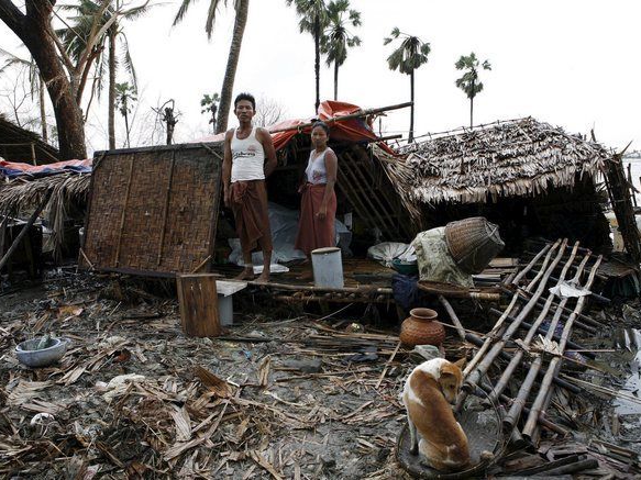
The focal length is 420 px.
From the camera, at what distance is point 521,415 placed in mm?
3061

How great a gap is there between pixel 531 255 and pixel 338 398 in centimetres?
554

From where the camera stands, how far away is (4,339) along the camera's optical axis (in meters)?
4.44

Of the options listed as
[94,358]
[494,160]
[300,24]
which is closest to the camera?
[94,358]

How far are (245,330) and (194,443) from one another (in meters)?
1.99

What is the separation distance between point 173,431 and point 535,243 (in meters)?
7.30

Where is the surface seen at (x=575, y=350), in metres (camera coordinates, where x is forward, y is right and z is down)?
(4.21, 2.52, 1.10)

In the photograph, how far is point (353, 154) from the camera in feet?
22.9

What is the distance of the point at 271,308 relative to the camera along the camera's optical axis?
5184mm

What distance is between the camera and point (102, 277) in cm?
680

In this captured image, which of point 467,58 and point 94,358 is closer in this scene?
point 94,358

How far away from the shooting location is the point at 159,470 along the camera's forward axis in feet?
8.10

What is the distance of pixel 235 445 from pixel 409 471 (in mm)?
1127

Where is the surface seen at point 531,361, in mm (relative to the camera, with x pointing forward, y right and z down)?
(3905, 1936, 1121)

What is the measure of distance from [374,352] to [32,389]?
2.94 metres

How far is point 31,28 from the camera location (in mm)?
9535

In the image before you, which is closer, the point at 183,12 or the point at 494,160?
the point at 494,160

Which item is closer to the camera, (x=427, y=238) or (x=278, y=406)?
(x=278, y=406)

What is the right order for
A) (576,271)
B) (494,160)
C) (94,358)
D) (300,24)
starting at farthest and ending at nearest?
1. (300,24)
2. (494,160)
3. (576,271)
4. (94,358)

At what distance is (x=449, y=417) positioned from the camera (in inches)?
87.7

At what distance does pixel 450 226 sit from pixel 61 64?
10201 mm

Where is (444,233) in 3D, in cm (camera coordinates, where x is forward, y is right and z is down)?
(483, 142, -8)

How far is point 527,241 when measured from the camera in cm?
819
